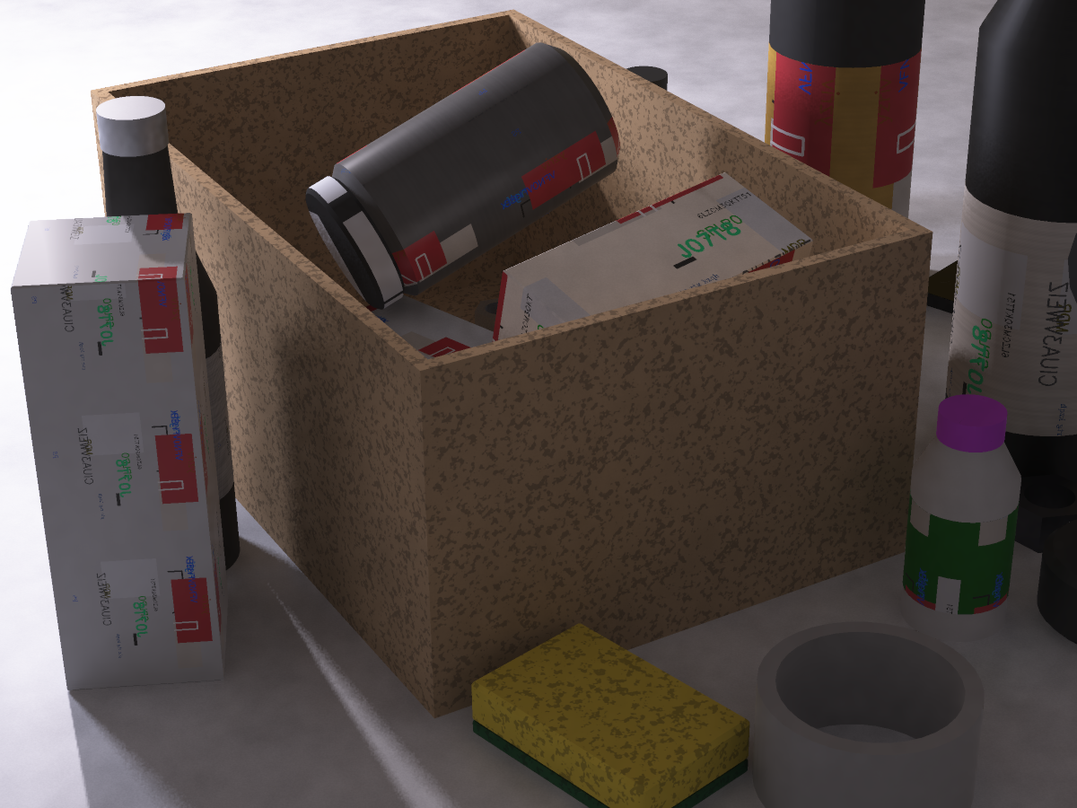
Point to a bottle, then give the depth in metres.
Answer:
(961,524), 0.935 metres

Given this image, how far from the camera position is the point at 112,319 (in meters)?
0.855

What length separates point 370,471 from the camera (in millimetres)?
911

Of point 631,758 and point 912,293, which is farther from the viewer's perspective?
point 912,293

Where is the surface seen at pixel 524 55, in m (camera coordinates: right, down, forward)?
(-0.007, -0.173, 1.048)

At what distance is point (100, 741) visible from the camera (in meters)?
0.906

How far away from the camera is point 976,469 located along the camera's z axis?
929mm

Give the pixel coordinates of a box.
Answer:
(124, 447)

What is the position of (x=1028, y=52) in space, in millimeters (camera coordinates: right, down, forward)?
(224, -161, 969)

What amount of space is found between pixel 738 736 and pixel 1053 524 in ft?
0.791

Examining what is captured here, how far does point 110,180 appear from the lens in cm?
93.2

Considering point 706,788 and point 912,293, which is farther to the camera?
point 912,293

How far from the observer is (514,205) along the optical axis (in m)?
1.031

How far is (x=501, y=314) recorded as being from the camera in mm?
948

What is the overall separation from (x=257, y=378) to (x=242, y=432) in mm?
48

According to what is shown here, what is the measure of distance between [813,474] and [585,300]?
5.58 inches

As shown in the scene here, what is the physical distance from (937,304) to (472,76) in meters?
0.309

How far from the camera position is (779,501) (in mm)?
973

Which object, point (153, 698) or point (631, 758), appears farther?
point (153, 698)
